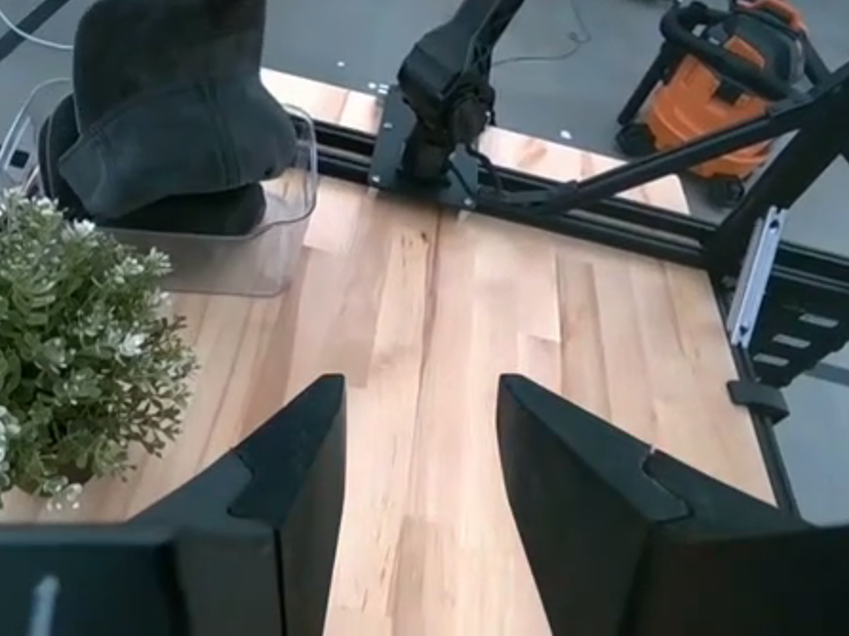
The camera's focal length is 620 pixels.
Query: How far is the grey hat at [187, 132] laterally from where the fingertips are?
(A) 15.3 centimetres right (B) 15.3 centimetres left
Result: (B)
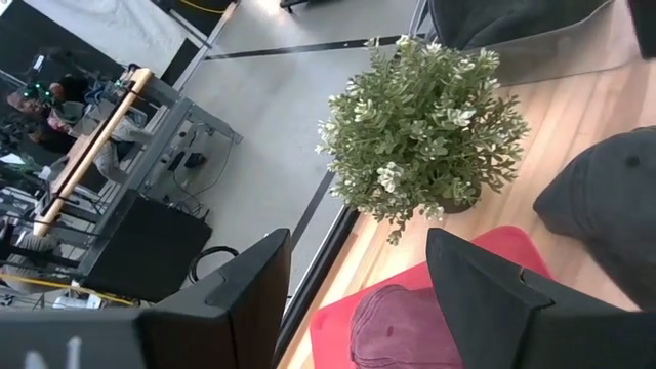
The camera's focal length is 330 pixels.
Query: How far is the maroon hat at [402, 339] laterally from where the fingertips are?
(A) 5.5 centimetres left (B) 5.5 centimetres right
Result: (B)
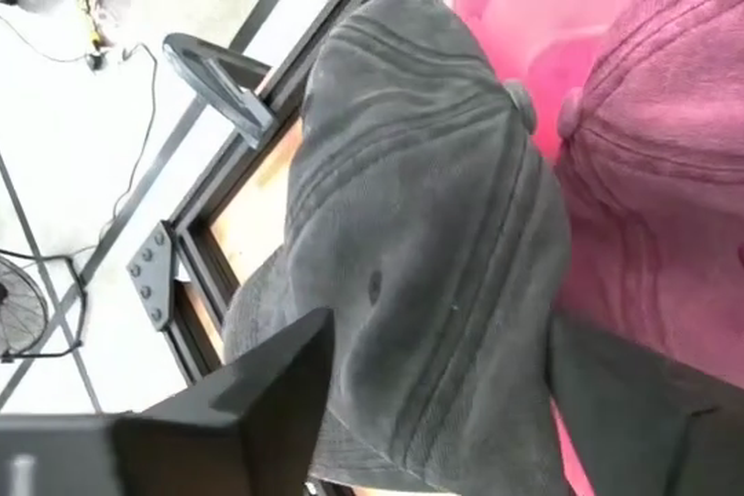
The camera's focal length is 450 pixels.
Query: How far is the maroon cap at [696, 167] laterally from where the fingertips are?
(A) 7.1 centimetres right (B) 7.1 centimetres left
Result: (A)
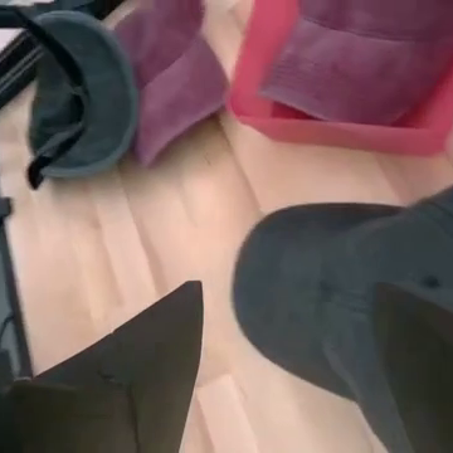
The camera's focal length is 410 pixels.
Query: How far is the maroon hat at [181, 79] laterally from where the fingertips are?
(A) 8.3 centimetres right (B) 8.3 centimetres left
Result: (B)
